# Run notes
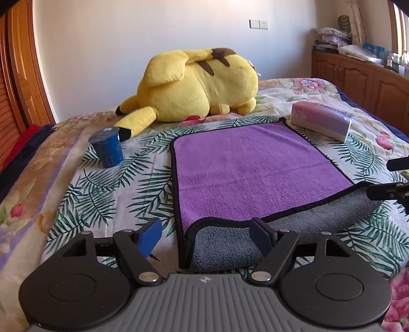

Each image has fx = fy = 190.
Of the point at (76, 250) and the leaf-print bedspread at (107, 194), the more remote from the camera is the leaf-print bedspread at (107, 194).
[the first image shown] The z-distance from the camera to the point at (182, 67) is 45 cm.
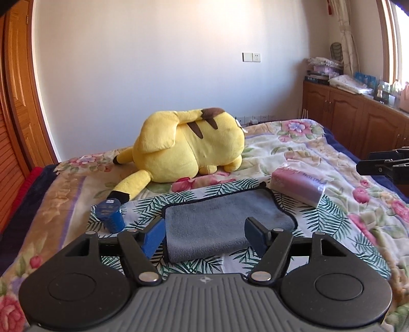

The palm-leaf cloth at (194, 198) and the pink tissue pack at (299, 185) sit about 28 cm from each other.
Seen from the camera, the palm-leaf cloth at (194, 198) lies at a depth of 51 cm.
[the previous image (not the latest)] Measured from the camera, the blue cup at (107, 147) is 31 cm away.
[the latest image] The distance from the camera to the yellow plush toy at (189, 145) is 58 cm.
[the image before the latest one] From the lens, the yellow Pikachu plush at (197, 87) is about 49 cm away.
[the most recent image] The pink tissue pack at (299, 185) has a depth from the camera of 44 cm.
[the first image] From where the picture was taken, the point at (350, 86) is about 104 cm away.
